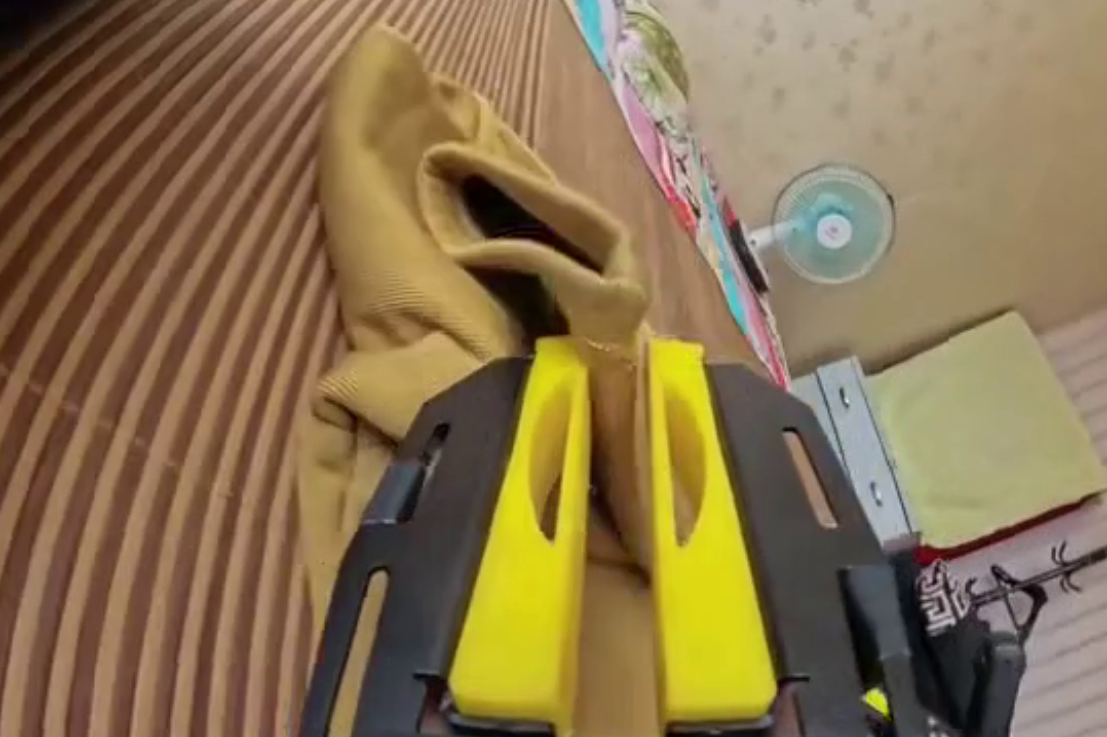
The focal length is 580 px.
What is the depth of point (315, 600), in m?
0.205
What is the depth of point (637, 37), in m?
1.679
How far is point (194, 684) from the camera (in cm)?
14.5
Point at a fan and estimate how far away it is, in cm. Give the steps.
Position in the image: (828, 222)
Edges: (783, 191), (874, 264)
Size in pixels = √((874 - 783)² + (264 - 191)²) = 117 px
Real size ≈ 51.2 cm
Distance from the camera = focal length · real size / size in pixels = 580 · 51.2 / 117 = 253.8 cm
